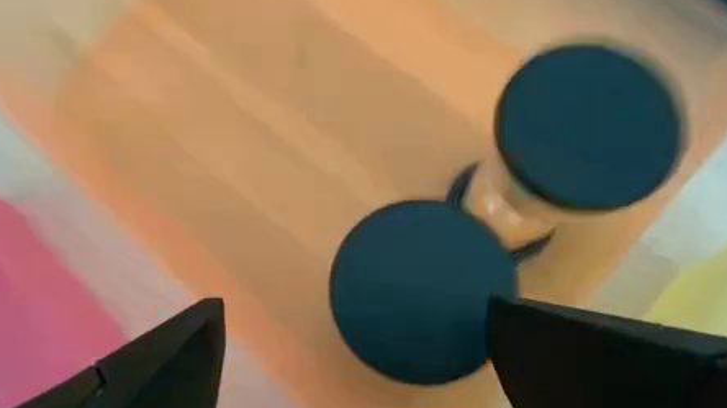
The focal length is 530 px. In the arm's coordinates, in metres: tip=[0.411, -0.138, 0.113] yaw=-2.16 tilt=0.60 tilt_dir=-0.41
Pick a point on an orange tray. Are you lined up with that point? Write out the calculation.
Orange tray: at (280, 118)
Where the gripper would land if it went straight down: (368, 329)
Gap right in the picture ≈ -0.042 m
Gap up in the picture ≈ 0.104 m
Picture right, in the arm's axes = (cos(yaw), sin(yaw)) = (cos(-2.16), sin(-2.16)) = (-0.556, -0.831)
Picture up, in the arm's axes = (-sin(yaw), cos(yaw)) = (0.831, -0.556)
Move = gap right × picture right + gap up × picture up = -0.042 × (-0.556, -0.831) + 0.104 × (0.831, -0.556) = (0.110, -0.023) m
Goal = tip + move = (0.411, -0.138) + (0.110, -0.023) = (0.521, -0.161) m
Distance to move = √(0.110² + (-0.023)²) = 0.112 m
Lined up (within 0.02 m)? 0.112 ≥ 0.02, so no
